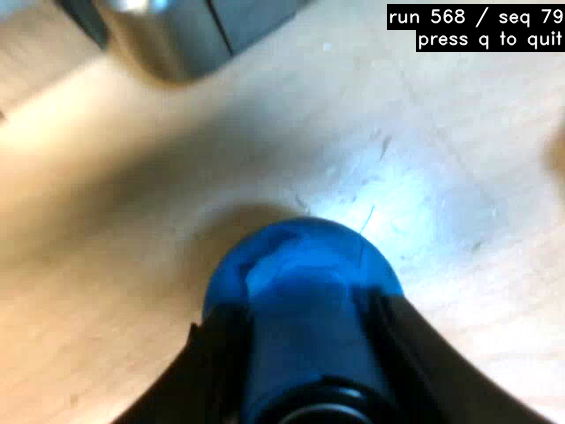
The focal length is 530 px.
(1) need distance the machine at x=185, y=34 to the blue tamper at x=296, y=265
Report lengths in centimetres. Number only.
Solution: 6.6
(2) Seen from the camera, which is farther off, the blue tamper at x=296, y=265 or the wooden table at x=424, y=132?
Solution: wooden table
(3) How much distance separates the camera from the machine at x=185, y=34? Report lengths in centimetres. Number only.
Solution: 13.6
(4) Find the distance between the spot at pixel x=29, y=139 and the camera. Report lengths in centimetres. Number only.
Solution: 16.9
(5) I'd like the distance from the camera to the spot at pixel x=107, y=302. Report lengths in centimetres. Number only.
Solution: 17.1
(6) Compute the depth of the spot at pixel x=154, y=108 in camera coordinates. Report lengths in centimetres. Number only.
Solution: 17.2
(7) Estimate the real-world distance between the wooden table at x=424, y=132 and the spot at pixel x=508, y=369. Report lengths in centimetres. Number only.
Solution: 8.5
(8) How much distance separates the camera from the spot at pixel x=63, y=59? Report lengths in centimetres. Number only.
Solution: 15.4
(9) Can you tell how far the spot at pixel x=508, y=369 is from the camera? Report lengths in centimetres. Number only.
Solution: 18.4
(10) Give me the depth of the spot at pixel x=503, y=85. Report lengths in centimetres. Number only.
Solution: 18.2
